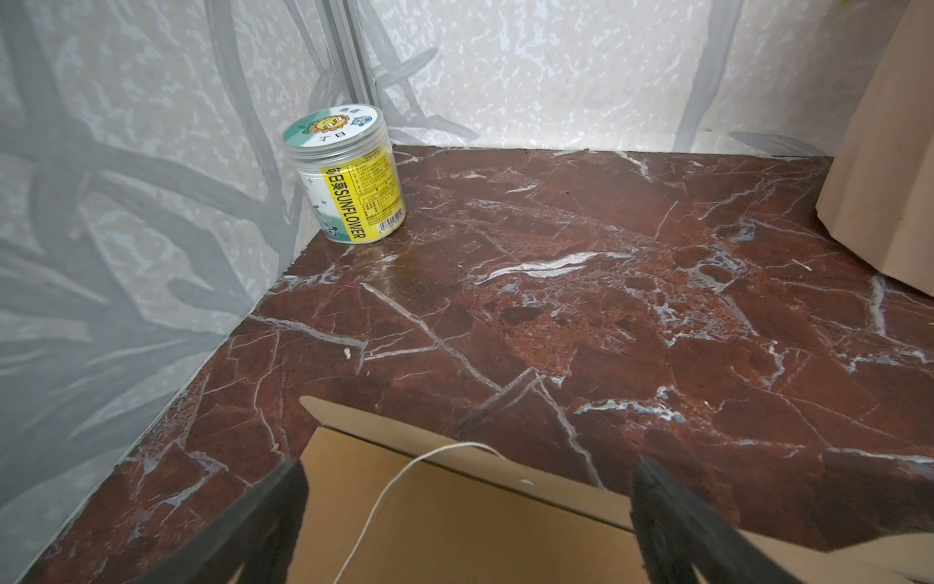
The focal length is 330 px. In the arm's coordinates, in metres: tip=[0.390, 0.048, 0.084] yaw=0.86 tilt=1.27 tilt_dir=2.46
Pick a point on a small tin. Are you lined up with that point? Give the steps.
Small tin: at (338, 147)
Going straight down, the gripper lands at: (479, 535)
Error right in the picture ≈ -0.091 m
Error up in the picture ≈ 0.207 m
Picture right, in the arm's axes = (cos(yaw), sin(yaw)) = (cos(0.86), sin(0.86)) = (0.652, 0.758)
Picture up, in the arm's axes = (-sin(yaw), cos(yaw)) = (-0.758, 0.652)
Move = error right × picture right + error up × picture up = -0.091 × (0.652, 0.758) + 0.207 × (-0.758, 0.652) = (-0.216, 0.066) m
New position = tip + move = (0.390, 0.048) + (-0.216, 0.066) = (0.174, 0.114) m
Length of the move = √((-0.216)² + 0.066²) = 0.226 m
Lined up (within 0.02 m)? 0.226 ≥ 0.02, so no
